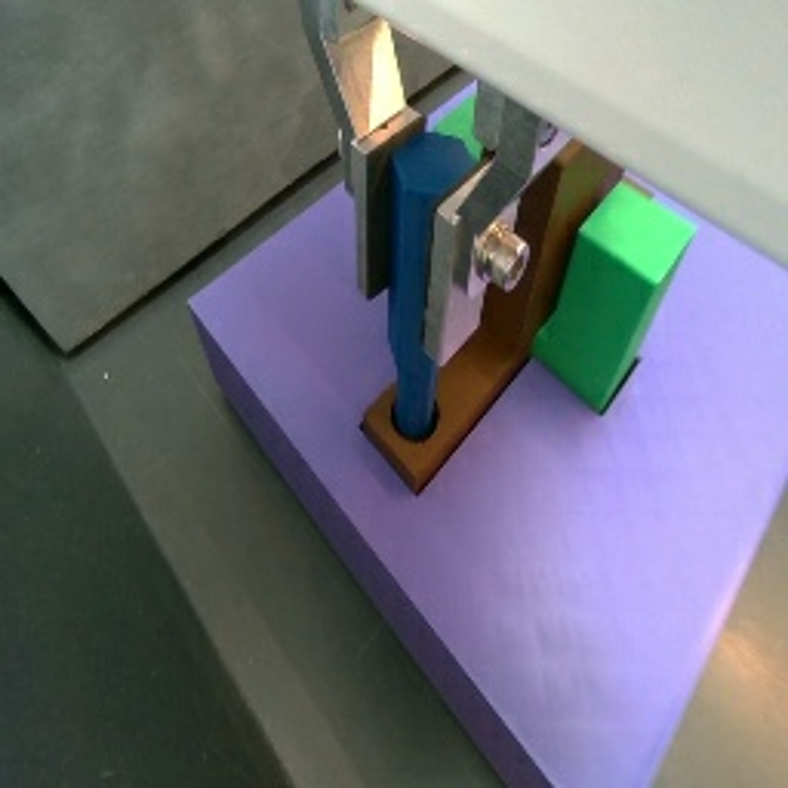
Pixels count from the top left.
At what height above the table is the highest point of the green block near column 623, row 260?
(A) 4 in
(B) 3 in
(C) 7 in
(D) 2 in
A
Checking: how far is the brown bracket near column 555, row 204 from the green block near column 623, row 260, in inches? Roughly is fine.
1 in
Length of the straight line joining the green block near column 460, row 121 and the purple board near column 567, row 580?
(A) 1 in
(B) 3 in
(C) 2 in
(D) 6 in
D
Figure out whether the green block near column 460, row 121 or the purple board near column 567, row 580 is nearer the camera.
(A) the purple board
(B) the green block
A
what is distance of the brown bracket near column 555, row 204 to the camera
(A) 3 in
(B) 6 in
B
